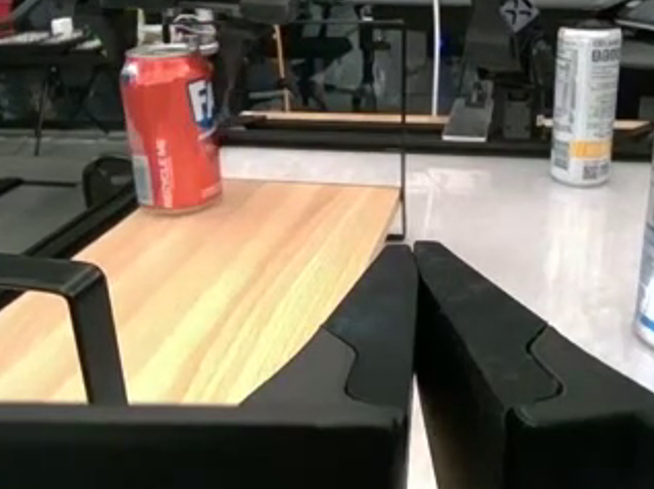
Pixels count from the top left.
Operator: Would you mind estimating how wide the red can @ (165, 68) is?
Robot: About 0.06 m
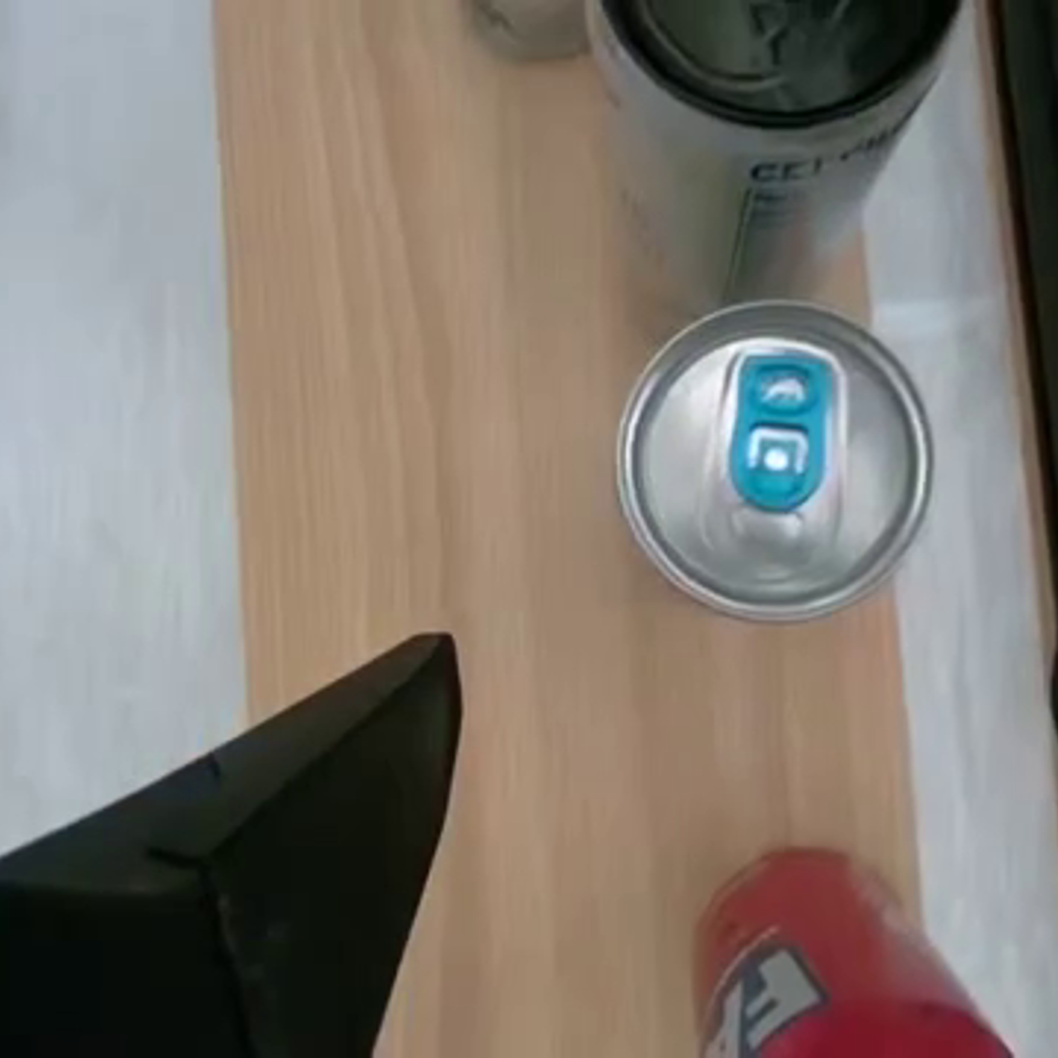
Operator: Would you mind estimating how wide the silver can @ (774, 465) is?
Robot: About 0.05 m
